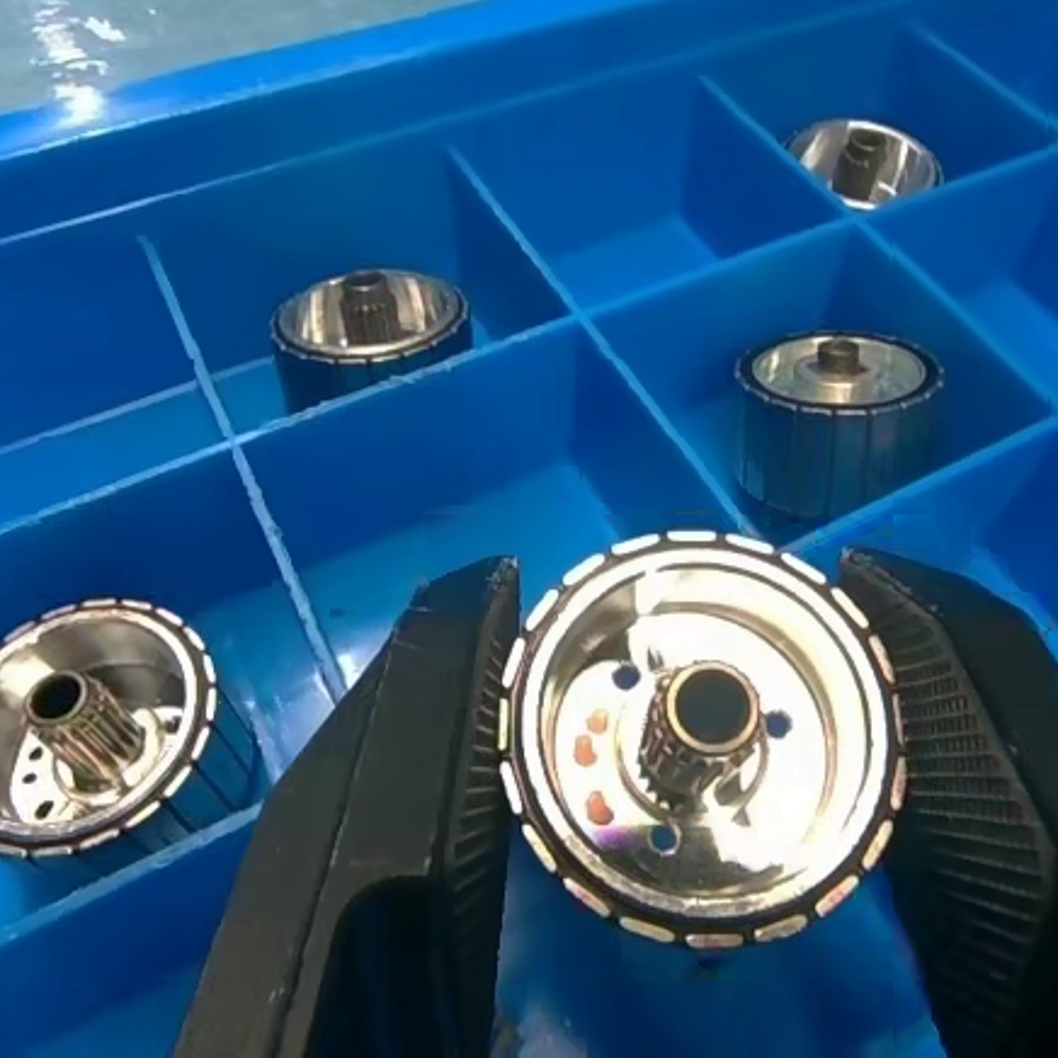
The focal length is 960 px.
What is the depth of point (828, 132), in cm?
20.0
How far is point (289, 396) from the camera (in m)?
0.16
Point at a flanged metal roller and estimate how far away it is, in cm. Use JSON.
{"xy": [704, 768], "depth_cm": 7.9}
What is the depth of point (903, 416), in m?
0.15
